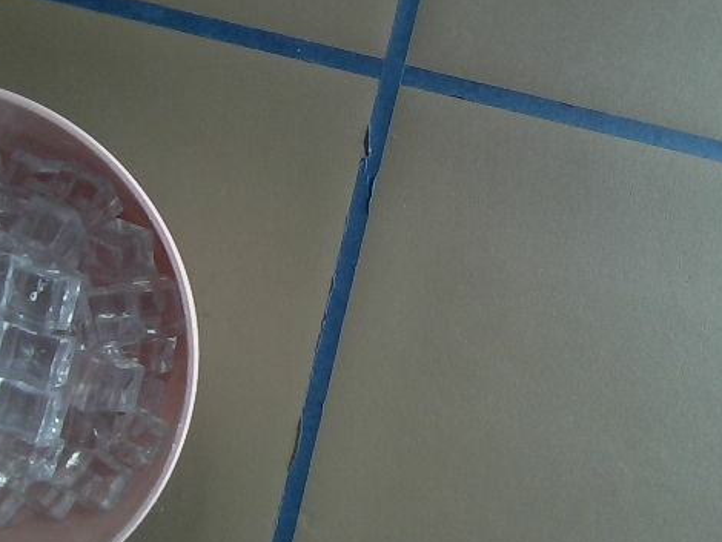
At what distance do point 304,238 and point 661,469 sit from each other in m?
0.218

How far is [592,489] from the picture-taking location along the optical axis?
36.0 centimetres

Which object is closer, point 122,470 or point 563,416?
point 122,470

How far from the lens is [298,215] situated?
1.174 feet

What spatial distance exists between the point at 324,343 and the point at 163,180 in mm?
114

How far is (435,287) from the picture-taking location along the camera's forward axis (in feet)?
1.178

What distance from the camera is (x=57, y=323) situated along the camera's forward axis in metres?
0.302

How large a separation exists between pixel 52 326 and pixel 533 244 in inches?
8.99

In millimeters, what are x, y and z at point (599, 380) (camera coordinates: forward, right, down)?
(360, 122, 56)

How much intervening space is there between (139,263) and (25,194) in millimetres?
57

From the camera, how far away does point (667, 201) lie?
361 mm

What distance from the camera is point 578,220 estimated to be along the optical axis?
36.0 cm

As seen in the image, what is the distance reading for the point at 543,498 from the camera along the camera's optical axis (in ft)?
1.179

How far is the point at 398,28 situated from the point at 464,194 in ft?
0.290

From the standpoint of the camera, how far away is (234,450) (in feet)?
1.170

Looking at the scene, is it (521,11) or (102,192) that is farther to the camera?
(521,11)

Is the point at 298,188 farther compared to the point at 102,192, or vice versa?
the point at 298,188

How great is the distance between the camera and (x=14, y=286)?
30.1cm

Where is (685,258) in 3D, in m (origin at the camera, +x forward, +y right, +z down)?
(0.361, 0.166, -0.006)

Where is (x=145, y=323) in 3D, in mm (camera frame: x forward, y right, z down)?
(303, -92, 22)

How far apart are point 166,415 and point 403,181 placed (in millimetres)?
159
